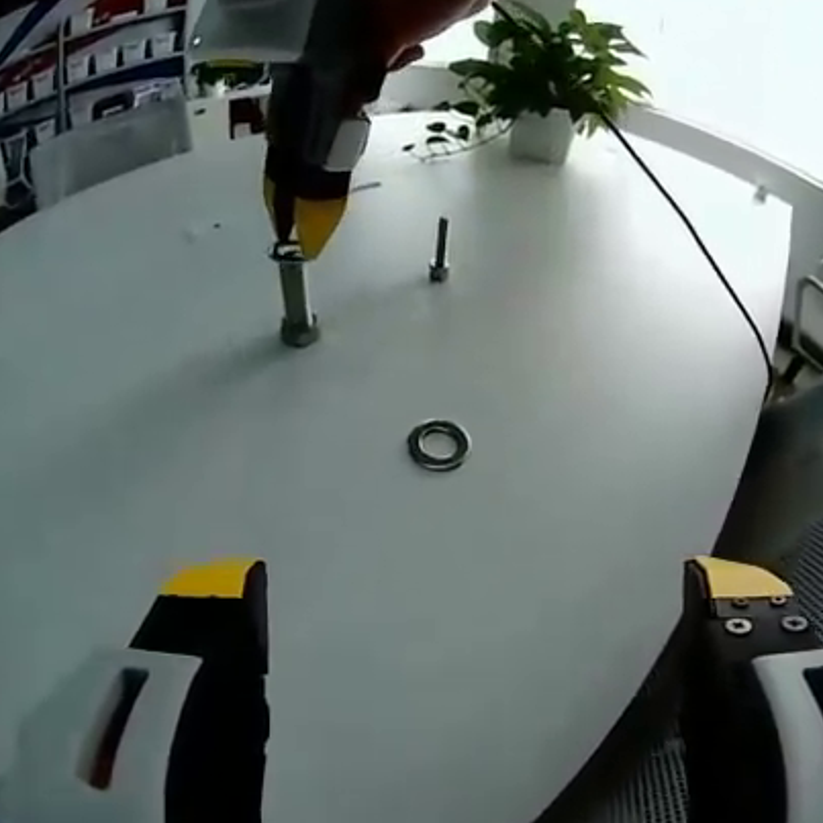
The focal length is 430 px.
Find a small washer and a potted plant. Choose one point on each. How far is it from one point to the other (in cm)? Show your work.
Small washer: at (431, 462), depth ~ 23.6 cm
Potted plant: at (550, 78), depth ~ 69.1 cm
Gap in the image plane ~ 66.7 cm
Depth gap = 69.1 - 23.6 = 45.5 cm
Distance = sqrt(gap in the image plane**2 + depth gap**2) = sqrt(66.7**2 + 45.5**2) = 80.7 cm
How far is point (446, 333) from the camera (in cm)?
33.0
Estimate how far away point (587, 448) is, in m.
0.259
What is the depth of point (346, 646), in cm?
15.7
